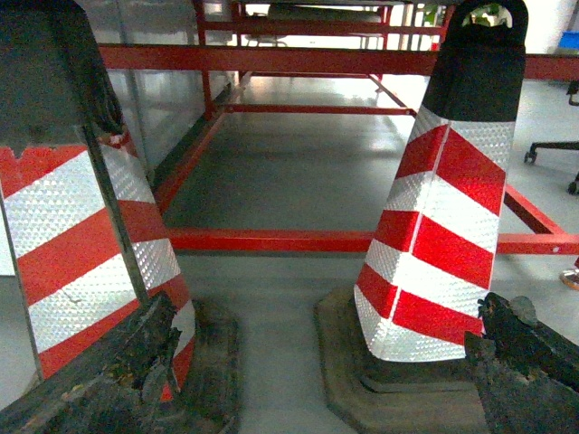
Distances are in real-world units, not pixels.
The point at [525, 202] and the point at [175, 285] are 1.007 m apart.
Looking at the point at [441, 78] and the point at [324, 419], what sits nearer the lens is the point at [441, 78].
The estimated distance from the point at [261, 383] to the point at [498, 158] is 0.558 m.
The point at [324, 419] and the point at [441, 78] are 0.578 m apart.
The point at [175, 285] is at a depth of 0.598 m.
In the depth comparison of the point at [67, 259] and the point at [525, 202], the closer one is the point at [67, 259].
